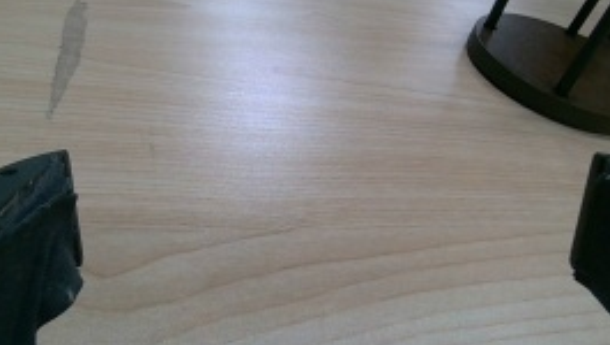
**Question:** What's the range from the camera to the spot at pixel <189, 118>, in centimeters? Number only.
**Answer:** 18.9

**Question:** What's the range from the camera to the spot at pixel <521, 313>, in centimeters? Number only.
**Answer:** 16.2

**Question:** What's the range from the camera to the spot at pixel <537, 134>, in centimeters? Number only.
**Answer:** 24.6

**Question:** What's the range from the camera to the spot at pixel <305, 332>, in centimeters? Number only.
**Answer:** 13.7

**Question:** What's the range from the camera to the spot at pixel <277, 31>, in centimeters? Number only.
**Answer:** 25.7

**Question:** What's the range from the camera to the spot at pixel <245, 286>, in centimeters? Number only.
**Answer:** 14.2

